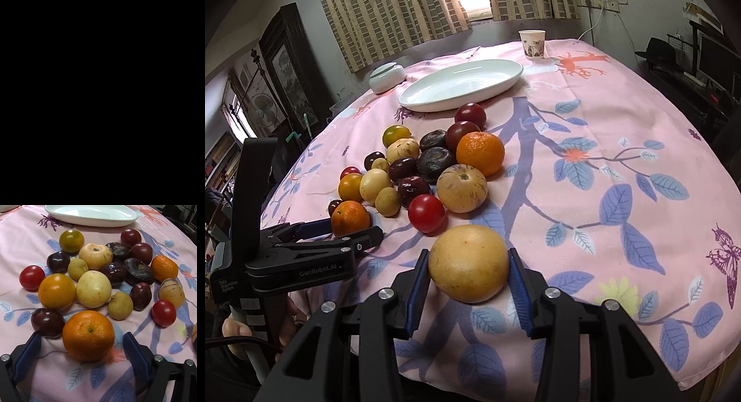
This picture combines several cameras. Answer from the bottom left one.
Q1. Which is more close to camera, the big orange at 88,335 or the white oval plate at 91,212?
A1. The big orange.

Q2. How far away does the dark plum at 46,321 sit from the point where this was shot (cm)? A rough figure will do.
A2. Around 10 cm.

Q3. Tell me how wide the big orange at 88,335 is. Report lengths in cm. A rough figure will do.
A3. Around 4 cm.

